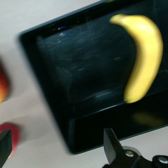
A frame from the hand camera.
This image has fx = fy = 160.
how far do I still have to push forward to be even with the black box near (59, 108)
163 mm
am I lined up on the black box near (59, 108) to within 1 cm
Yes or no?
no
